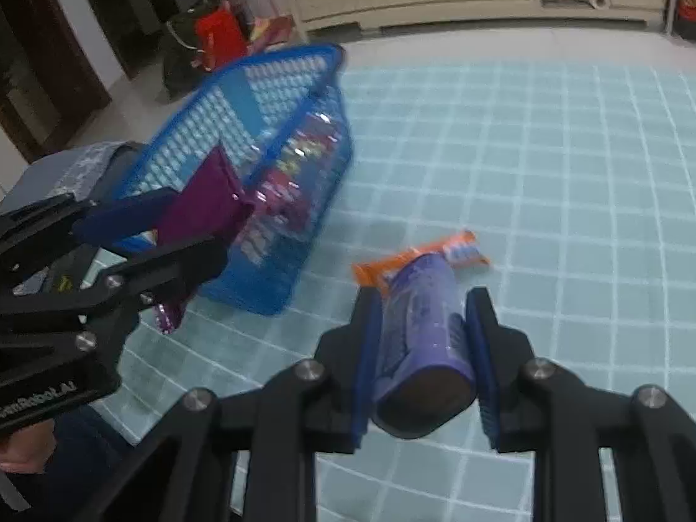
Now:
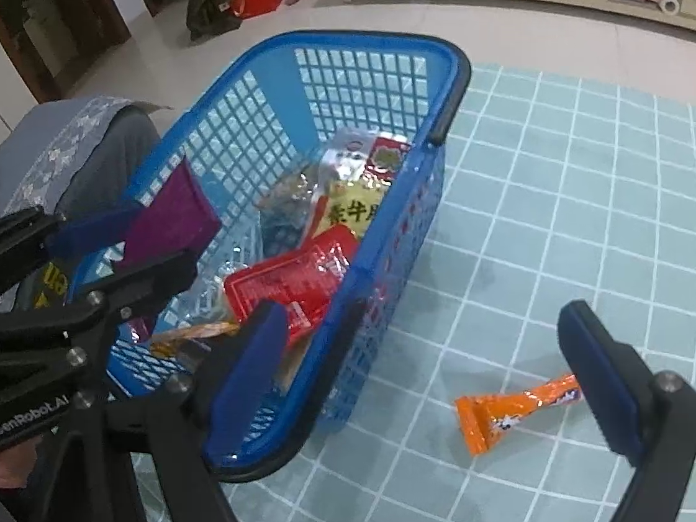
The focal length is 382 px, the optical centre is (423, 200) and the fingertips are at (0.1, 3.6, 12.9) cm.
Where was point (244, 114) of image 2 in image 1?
[214, 117]
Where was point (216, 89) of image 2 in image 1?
[188, 105]
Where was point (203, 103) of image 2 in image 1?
[179, 115]
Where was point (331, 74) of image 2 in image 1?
[271, 82]
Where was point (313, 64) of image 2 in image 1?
[257, 76]
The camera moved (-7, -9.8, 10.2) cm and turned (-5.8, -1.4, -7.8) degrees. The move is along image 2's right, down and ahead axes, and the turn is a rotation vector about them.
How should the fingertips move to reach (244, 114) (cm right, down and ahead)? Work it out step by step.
Same point in image 1: (214, 117)
Lens distortion: too large to triangulate
Depth ~ 26.6 cm
Right of the camera ~ -13.7 cm
Down from the camera ~ -6.6 cm
From the fingertips = (right, down, depth) - fingertips = (-13.7, -6.6, 26.6) - (0.1, 3.6, 12.9) = (-13.8, -10.2, 13.7) cm
Would closing now pinch that exact spot? no
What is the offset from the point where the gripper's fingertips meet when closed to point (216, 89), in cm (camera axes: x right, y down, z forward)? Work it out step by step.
Same point in image 1: (188, 105)
Lens distortion: too large to triangulate
Depth ~ 23.6 cm
Right of the camera ~ -14.8 cm
Down from the camera ~ -7.9 cm
From the fingertips = (right, down, depth) - fingertips = (-14.8, -7.9, 23.6) - (0.1, 3.6, 12.9) = (-14.9, -11.5, 10.7) cm
Would closing now pinch that exact spot? no
